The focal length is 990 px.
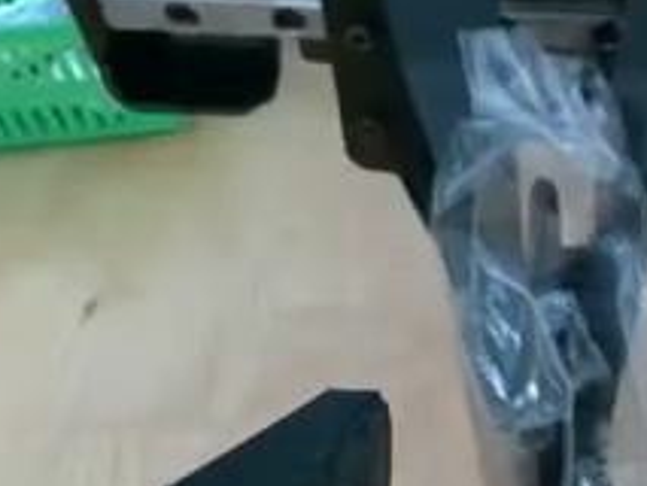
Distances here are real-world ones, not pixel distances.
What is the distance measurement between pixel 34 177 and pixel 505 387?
314 mm

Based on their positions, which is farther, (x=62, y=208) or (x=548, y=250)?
(x=62, y=208)

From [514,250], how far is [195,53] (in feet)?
0.37

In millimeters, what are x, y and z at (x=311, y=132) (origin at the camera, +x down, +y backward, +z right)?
(-42, -382, -3)

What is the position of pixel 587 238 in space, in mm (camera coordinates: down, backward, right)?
(-1, -109, 30)

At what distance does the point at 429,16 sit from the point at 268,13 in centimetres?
4.2

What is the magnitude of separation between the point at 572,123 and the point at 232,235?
23.9 cm

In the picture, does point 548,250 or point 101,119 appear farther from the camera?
point 101,119

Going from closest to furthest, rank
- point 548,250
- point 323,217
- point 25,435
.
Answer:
point 548,250, point 25,435, point 323,217

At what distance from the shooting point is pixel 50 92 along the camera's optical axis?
383 mm

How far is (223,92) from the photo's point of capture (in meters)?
0.21

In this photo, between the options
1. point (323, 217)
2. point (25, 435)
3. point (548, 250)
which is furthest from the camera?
point (323, 217)

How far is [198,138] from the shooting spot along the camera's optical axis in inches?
15.50

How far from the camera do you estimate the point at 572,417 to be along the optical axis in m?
0.10

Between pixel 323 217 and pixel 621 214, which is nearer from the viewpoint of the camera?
pixel 621 214

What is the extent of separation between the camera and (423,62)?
5.97 inches

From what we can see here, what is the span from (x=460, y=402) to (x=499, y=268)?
0.17 metres

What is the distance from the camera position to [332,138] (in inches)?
14.80

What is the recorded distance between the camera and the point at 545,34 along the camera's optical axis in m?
0.18

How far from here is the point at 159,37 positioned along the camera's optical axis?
0.664 feet

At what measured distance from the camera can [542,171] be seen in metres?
0.11

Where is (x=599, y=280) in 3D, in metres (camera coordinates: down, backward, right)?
(0.004, -0.107, 0.031)

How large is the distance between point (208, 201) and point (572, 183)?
0.26m
